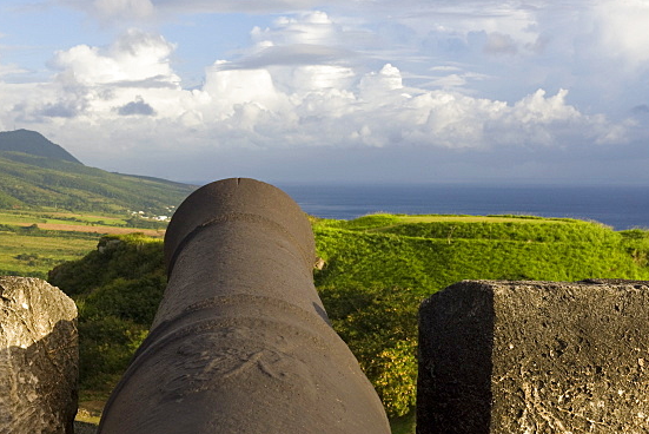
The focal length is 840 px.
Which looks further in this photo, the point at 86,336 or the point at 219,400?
the point at 86,336

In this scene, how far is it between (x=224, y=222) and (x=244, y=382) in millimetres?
1359

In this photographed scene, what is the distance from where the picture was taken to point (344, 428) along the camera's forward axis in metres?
1.51

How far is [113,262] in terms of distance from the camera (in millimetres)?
16894

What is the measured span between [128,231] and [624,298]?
1966 centimetres

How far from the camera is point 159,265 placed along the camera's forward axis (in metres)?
15.1

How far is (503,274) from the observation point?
1414cm

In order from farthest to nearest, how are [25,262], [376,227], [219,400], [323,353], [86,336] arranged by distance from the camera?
[25,262]
[376,227]
[86,336]
[323,353]
[219,400]

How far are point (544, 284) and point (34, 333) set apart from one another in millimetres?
1586

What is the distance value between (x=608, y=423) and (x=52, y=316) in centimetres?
175

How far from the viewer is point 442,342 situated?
2.85 m

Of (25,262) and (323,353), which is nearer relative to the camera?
(323,353)

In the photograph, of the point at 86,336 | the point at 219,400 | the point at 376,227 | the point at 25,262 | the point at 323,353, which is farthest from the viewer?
the point at 25,262

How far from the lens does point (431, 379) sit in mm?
2905

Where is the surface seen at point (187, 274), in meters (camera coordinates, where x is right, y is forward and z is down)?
(-0.40, 2.41, 0.17)

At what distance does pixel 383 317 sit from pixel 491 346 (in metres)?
7.34

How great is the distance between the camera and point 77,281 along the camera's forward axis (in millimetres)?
17008

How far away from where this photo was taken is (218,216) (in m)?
2.89

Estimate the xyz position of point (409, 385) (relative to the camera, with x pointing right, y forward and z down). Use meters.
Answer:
(0.81, 8.18, 1.63)

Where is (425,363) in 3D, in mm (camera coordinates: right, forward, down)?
(348, 2935, 510)

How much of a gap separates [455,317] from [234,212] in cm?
83

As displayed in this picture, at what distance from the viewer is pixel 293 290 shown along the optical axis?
7.56ft

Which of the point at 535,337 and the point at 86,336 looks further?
the point at 86,336
